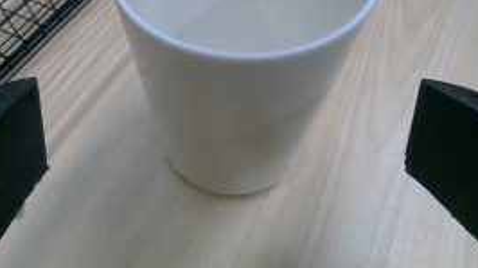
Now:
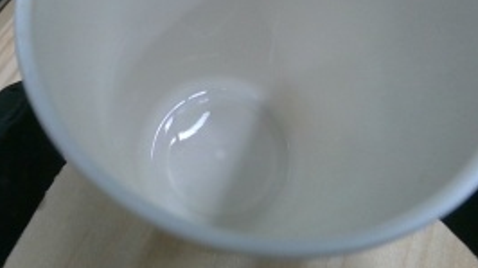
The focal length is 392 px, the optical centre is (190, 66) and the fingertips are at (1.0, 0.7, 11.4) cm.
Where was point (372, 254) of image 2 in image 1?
[353, 205]
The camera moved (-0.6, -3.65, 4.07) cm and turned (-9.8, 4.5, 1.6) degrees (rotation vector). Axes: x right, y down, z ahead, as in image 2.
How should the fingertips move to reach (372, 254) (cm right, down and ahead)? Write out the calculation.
Same point in image 1: (353, 205)
Lens distortion: small
With the camera's turn undone = (353, 205) rotated by (9.8, -4.5, -1.6) degrees = (315, 127)
Parallax in y = 127 - 254 = -127 px
Pixels from centre = 127 - 66 = 61 px
Depth = (focal length × move down - pixels from centre × move ahead) / parallax = (392 × (-3.65) - 61 × 4.07) / (-127) = (-1430.8 - 248.27) / (-127) = -1679.07 / (-127) = 13.2 cm
Right of the camera = (x - centre x) × depth / focal length = (372 - 190) × 13.2 / 392 = 6.1 cm
Down from the camera = (y - centre y) × depth / focal length = (254 - 66) × 13.2 / 392 = 6.3 cm
From the fingertips = (right, down, depth) - fingertips = (6.1, 6.3, 13.2) - (1.0, 0.7, 11.4) = (5.1, 5.6, 1.8) cm
Between the fingers? no
